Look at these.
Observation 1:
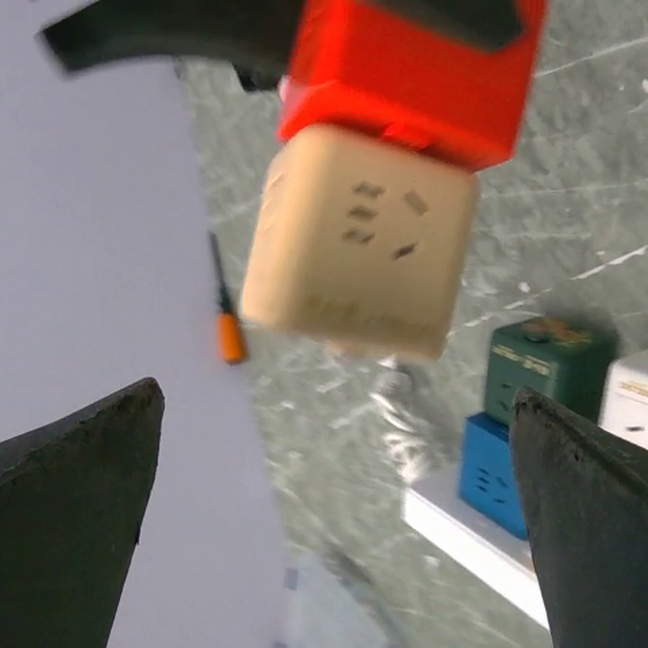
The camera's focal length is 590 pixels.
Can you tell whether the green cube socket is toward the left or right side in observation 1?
right

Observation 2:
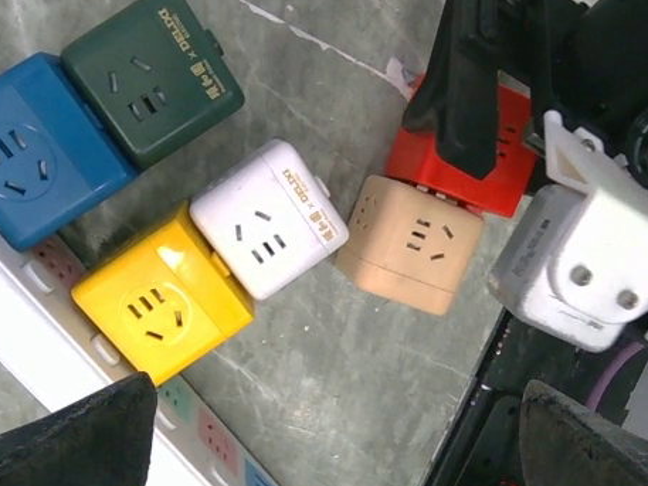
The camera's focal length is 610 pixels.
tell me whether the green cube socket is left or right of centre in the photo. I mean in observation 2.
left

